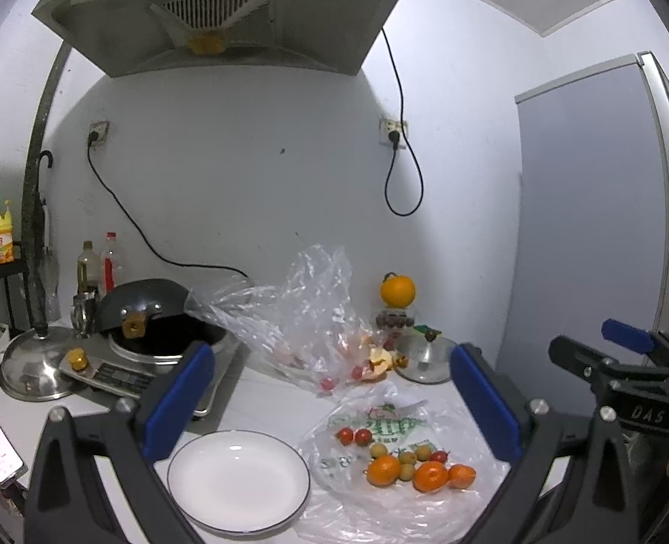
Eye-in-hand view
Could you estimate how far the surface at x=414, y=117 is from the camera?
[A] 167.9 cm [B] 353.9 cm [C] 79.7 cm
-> [C]
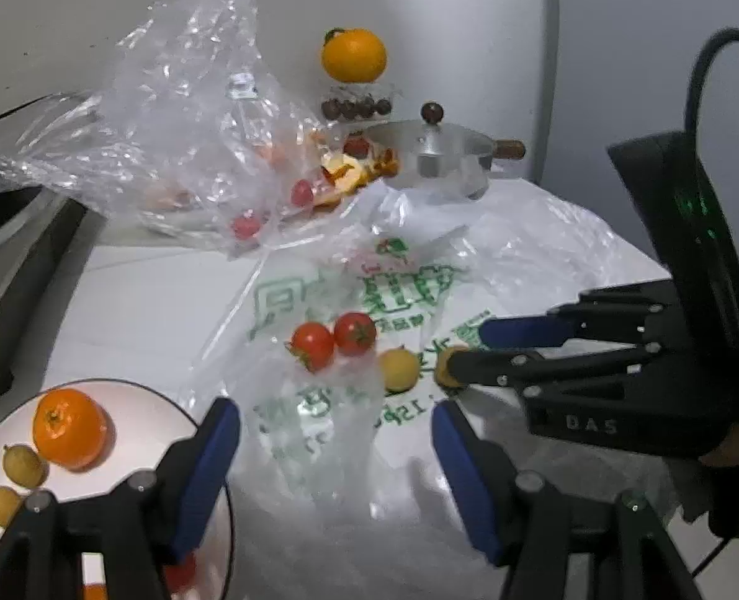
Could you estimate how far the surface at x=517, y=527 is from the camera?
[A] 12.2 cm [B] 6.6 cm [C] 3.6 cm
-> [B]
